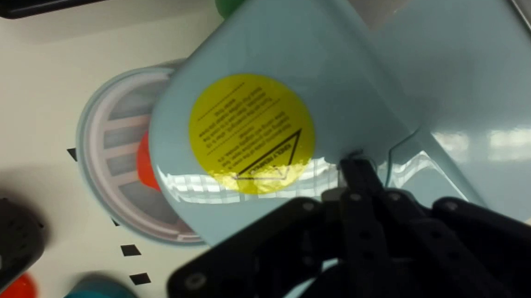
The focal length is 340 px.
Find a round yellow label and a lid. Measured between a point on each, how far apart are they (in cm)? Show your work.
Round yellow label: pixel (252, 136), depth ≈ 17.1 cm
Lid: pixel (116, 114), depth ≈ 20.3 cm
Gap across the image ≈ 8.6 cm
Depth gap = 20.3 - 17.1 = 3.2 cm
Straight-line distance = sqrt(gap across the image^2 + depth gap^2) = sqrt(8.6^2 + 3.2^2) = 9.2 cm
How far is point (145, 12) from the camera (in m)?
0.362
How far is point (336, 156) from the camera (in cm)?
17.1
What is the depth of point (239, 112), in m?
0.167
